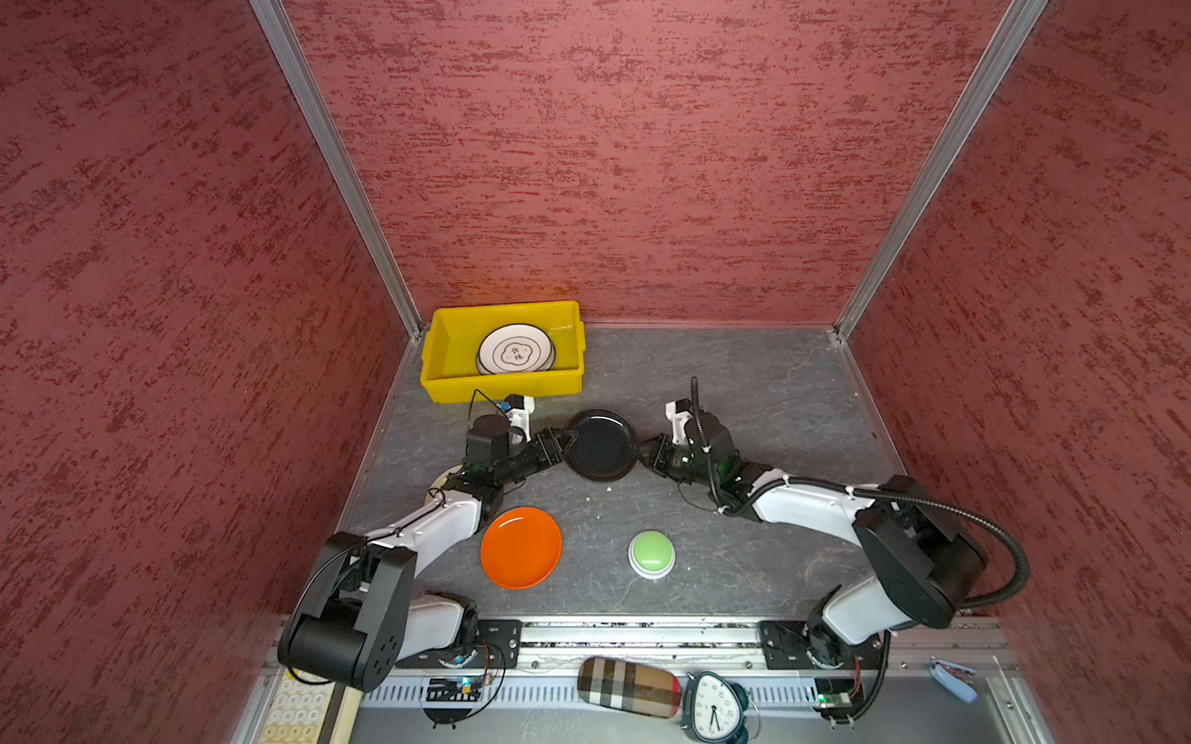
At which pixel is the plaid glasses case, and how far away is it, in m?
(618, 684), 0.688 m
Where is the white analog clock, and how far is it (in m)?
(713, 707), 0.665 m
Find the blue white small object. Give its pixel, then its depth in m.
(961, 680), 0.716 m
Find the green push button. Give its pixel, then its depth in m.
(651, 554), 0.833 m
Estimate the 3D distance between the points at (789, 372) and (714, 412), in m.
0.241
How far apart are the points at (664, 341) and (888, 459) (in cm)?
59.8
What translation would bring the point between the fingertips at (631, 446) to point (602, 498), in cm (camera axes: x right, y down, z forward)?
-5.6, 11.6, 5.7
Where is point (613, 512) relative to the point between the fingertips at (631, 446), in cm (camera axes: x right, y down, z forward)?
-3.4, 13.9, 3.3
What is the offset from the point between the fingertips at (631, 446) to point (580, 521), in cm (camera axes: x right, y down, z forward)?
-9.9, 15.4, 2.2
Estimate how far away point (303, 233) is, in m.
0.826
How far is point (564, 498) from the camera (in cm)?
92.6
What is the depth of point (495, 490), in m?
0.686
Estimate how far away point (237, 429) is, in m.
0.675
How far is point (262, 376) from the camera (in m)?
0.726
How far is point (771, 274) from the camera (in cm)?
115.4
